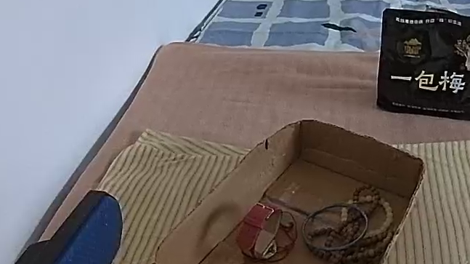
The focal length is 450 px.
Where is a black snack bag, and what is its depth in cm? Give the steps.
Location: (444, 63)
Edges: (450, 117), (461, 14)
Size in pixels = sqrt((461 - 450)^2 + (117 - 14)^2) = 104 px
Real size: about 15.2 cm
Distance from the camera = focal length * real size / size in pixels = 450 * 15.2 / 104 = 65.8 cm
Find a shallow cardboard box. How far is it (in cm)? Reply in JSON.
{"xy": [312, 165], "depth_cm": 54.5}
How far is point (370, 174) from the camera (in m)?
0.511
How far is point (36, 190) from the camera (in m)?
0.462
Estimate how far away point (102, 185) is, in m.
0.506
